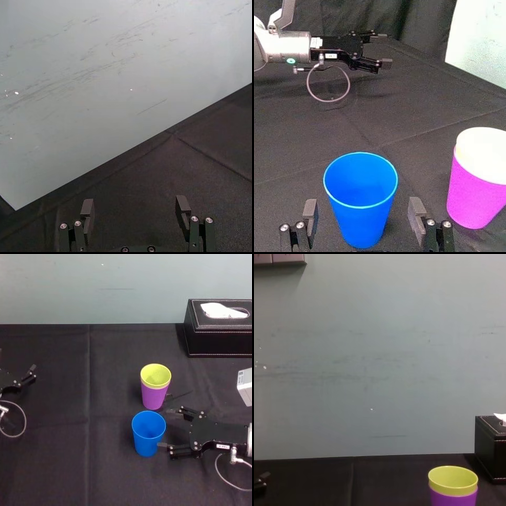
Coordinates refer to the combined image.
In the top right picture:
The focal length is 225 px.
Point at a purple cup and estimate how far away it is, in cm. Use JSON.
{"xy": [480, 191], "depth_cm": 19.0}
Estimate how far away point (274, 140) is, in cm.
37.5
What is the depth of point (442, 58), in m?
0.860
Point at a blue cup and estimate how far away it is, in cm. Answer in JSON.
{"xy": [361, 197], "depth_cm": 24.6}
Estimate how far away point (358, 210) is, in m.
0.166
